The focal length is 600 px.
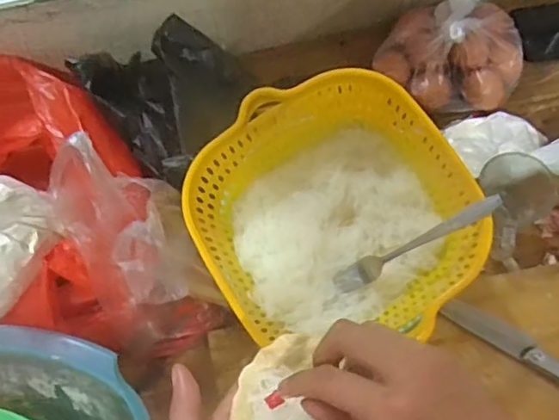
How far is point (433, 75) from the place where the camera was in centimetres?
66.2

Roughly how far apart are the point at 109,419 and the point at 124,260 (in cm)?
16.0

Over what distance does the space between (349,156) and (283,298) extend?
0.16 m

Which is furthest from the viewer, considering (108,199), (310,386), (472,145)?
(472,145)

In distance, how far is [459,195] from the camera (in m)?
0.51

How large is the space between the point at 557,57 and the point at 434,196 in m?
0.58

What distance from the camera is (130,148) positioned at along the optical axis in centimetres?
61.5

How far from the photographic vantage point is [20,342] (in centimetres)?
50.7

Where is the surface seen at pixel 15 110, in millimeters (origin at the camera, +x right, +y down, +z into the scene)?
(-286, -108, 649)

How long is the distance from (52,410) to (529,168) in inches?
20.21

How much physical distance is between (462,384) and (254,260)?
0.28 metres

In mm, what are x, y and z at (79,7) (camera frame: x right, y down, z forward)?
(-203, -206, 609)

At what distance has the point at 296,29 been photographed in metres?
0.72

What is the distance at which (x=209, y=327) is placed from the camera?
0.59 m

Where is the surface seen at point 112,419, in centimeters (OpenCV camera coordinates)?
(-15.2, 19.0, 54.5)

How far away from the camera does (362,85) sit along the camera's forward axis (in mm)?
535

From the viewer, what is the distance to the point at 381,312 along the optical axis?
53.5cm

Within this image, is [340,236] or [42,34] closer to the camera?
[340,236]

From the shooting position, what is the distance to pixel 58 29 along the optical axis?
24.98 inches

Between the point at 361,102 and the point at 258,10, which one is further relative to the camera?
the point at 258,10

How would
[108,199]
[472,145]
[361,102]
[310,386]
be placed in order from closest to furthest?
[310,386] < [108,199] < [361,102] < [472,145]

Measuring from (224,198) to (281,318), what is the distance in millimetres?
129
